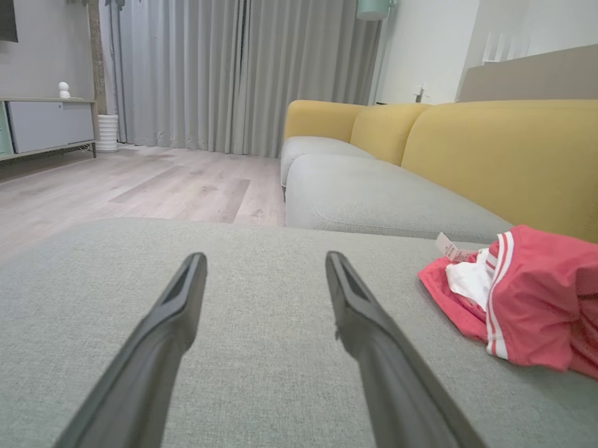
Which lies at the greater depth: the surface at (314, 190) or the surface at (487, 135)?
The surface at (487, 135)
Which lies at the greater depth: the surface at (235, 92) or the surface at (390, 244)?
The surface at (235, 92)
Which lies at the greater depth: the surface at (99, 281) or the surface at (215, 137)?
The surface at (215, 137)
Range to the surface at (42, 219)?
125 cm
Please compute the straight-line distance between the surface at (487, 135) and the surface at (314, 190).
62 cm
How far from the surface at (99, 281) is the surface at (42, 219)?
136 cm
